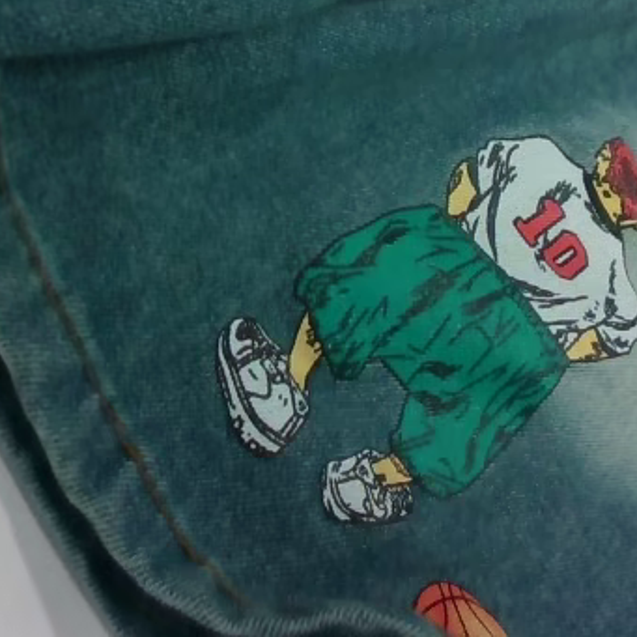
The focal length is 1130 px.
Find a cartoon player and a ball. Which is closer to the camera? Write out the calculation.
Cartoon player: pixel (477, 296), depth ≈ 25.1 cm
Ball: pixel (447, 608), depth ≈ 22.1 cm
Comparison: 22.1 < 25.1
Answer: ball
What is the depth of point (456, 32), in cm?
25.4
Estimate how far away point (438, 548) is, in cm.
22.5
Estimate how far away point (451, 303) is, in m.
0.246
